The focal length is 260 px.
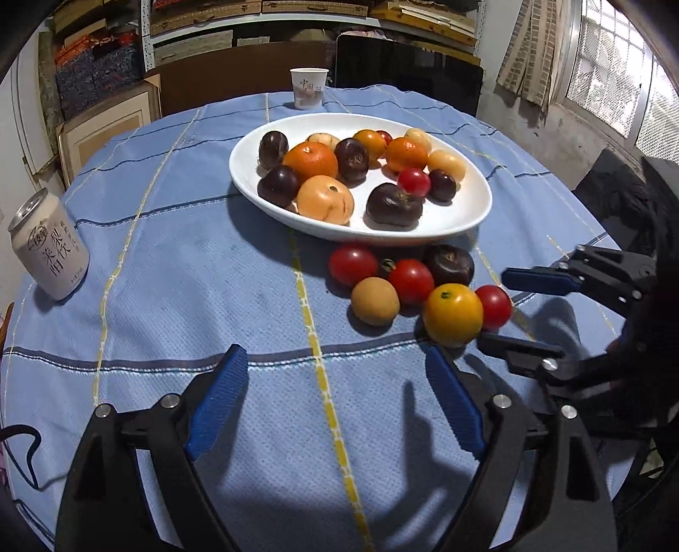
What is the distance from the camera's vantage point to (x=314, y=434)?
11.5cm

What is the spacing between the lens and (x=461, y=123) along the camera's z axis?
43.4 cm

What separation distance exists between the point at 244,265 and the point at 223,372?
102mm

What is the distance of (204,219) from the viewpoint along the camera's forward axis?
207mm

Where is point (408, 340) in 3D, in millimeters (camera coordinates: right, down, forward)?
(44, 37, 152)

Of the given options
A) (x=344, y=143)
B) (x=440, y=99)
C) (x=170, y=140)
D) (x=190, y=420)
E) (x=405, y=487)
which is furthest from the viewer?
(x=440, y=99)

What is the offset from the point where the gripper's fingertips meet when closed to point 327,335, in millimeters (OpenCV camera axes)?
(-4, -3, 20)

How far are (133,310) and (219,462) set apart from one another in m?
0.119

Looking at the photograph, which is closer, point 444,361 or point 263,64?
point 444,361

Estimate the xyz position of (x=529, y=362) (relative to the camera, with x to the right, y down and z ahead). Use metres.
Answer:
(0.102, 0.043, 0.105)

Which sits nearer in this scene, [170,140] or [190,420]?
[190,420]

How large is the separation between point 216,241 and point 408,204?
152 mm

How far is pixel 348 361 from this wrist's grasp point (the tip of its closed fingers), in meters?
0.017

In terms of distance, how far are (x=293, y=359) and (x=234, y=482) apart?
0.077m

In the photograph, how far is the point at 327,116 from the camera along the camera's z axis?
0.300m

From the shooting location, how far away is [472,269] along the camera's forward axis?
16.9 centimetres

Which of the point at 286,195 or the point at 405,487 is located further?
the point at 286,195

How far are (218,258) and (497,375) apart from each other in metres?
0.212

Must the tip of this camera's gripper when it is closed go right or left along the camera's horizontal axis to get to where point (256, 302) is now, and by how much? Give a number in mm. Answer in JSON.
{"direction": "left", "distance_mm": 50}

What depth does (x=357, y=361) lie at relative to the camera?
14.2 centimetres

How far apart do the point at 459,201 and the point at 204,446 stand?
272mm

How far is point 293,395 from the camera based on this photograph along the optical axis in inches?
5.03

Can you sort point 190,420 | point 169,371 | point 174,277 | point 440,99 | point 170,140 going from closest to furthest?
point 190,420 < point 169,371 < point 174,277 < point 170,140 < point 440,99

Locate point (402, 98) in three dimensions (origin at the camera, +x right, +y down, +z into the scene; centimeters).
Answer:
(17.2, -47.0, 54.3)

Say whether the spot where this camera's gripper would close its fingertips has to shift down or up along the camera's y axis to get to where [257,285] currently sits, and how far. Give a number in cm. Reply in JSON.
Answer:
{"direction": "up", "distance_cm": 3.1}

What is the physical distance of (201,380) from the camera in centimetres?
8.4

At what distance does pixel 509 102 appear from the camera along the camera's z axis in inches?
42.76
